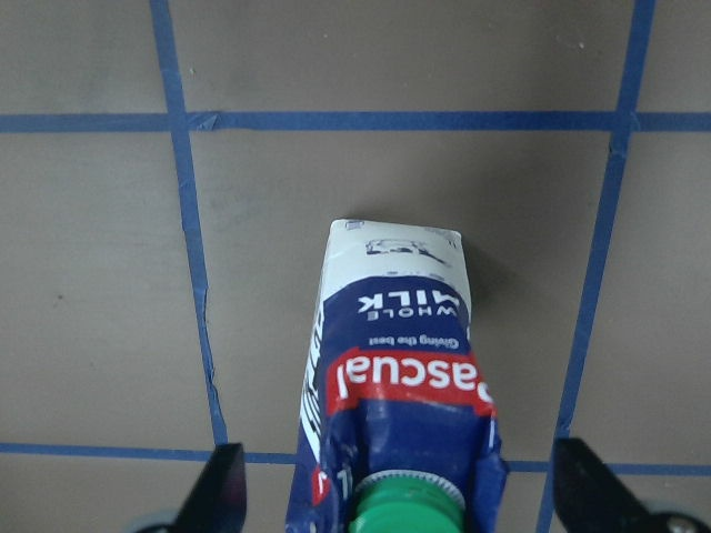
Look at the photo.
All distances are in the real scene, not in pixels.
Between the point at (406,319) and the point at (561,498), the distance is seven centimetres.
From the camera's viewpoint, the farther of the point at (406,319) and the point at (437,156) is the point at (437,156).
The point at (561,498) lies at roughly fourteen centimetres from the camera.
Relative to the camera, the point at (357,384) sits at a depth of fourteen centimetres.
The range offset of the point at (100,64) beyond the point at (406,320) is eleven centimetres.
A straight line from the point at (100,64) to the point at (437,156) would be eighteen centimetres long.
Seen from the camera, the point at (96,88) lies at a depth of twenty-eight centimetres.
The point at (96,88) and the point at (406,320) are twenty-two centimetres apart.
